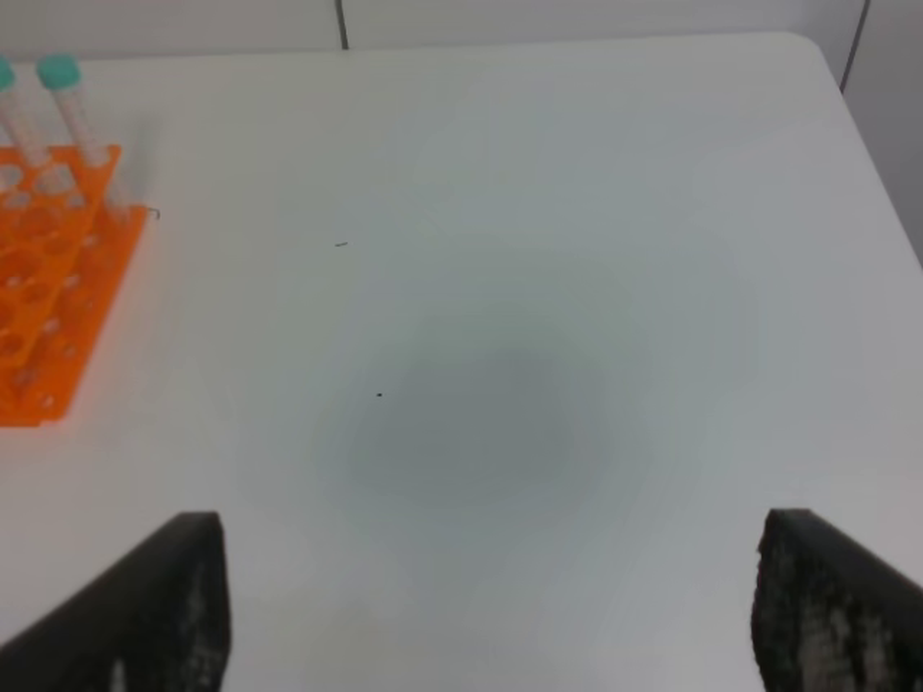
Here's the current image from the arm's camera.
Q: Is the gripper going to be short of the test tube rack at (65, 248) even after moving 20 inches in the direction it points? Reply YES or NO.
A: NO
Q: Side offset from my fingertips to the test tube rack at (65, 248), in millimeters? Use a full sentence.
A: Lining my fingers up with the test tube rack at (65, 248) takes a sideways move of 220 millimeters left.
